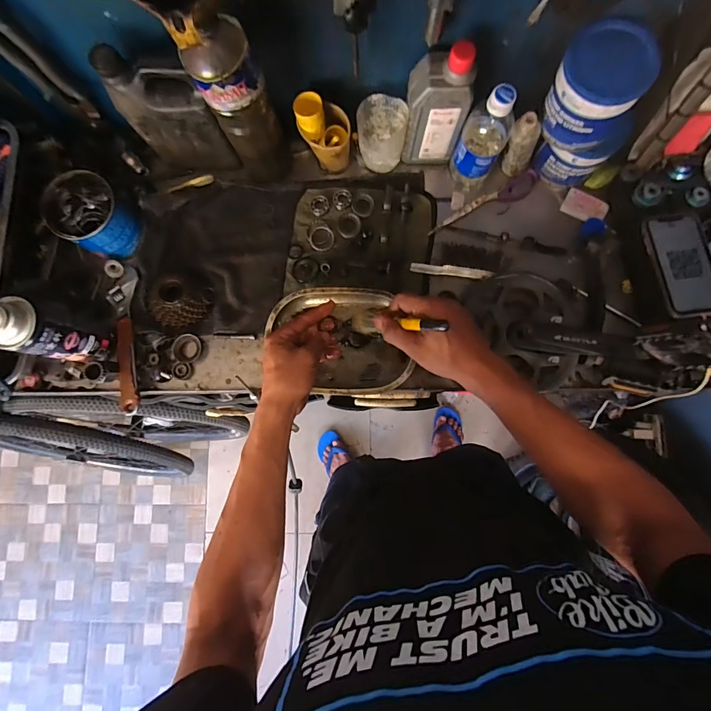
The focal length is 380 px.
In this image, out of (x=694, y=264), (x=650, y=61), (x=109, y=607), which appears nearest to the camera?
(x=650, y=61)

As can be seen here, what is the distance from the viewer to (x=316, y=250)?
0.609 metres

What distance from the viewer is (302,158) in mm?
645

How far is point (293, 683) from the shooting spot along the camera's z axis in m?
0.218

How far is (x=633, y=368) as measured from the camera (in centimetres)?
53.4

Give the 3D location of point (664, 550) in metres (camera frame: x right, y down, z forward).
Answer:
(0.265, 0.167, 0.327)

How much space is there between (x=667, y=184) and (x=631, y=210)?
0.221ft

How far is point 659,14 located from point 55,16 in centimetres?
69.4

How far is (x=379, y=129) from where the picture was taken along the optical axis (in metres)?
0.592

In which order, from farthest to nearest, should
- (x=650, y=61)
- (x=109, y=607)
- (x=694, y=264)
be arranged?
(x=109, y=607) > (x=694, y=264) > (x=650, y=61)

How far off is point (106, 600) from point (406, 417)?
4.129ft

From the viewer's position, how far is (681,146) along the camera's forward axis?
1.811ft

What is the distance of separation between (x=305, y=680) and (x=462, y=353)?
30.9 centimetres

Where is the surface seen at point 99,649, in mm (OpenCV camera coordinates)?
(-917, 1053, 1367)

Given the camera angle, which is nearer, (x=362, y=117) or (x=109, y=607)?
(x=362, y=117)

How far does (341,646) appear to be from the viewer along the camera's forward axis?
0.229 metres

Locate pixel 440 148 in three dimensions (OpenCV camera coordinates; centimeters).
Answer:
(13.1, -32.0, 59.1)

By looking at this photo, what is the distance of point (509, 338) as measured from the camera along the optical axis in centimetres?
54.2

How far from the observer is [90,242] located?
0.559 meters

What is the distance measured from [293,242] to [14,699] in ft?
6.322

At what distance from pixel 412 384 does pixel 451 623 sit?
1.183ft

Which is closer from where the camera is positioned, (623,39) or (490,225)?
(623,39)
